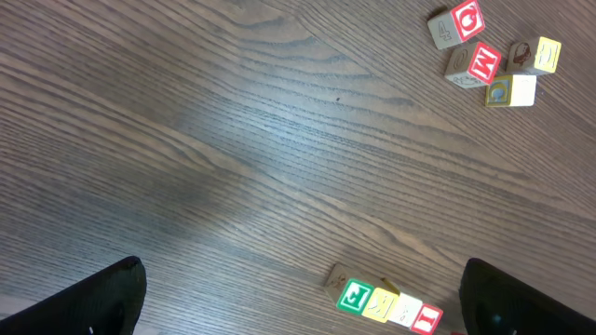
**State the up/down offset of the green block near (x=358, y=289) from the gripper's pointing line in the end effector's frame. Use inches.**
down by 5.7 in

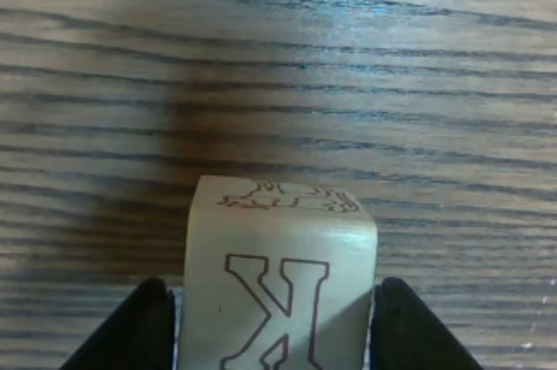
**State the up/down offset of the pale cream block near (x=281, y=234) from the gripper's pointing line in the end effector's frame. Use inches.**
up by 0.7 in

